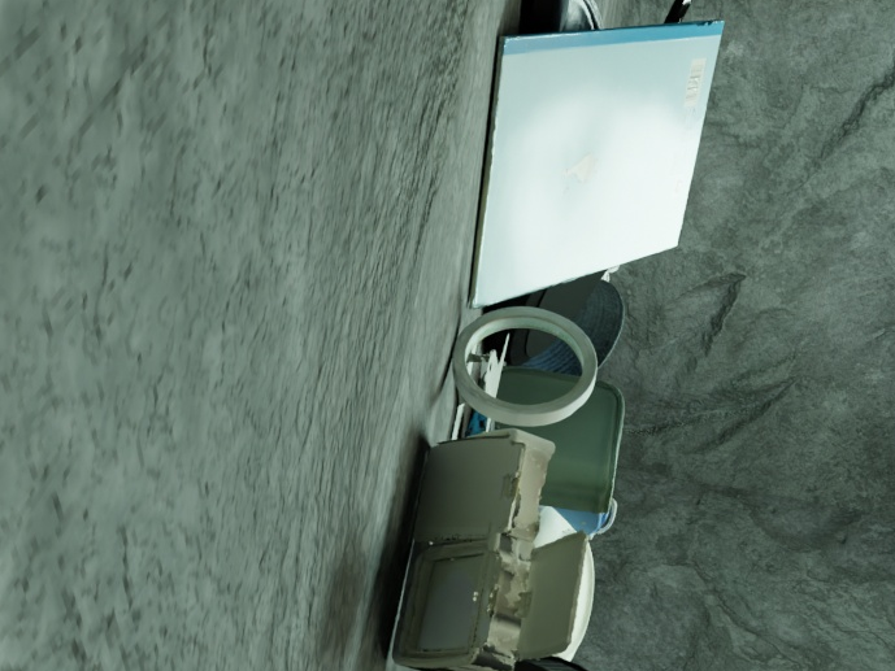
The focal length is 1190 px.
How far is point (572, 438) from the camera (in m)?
0.94
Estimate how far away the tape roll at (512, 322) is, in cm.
76.5
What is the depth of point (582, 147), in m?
0.84
